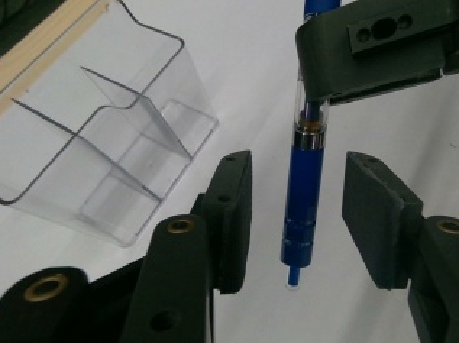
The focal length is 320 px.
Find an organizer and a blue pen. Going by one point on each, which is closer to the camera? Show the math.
Organizer: at (91, 130), depth ≈ 15.8 cm
Blue pen: at (306, 148), depth ≈ 11.0 cm
Compare the depths: 11.0 < 15.8
Answer: blue pen
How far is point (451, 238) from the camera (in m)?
0.067
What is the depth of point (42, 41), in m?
0.370
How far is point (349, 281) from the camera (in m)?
0.206
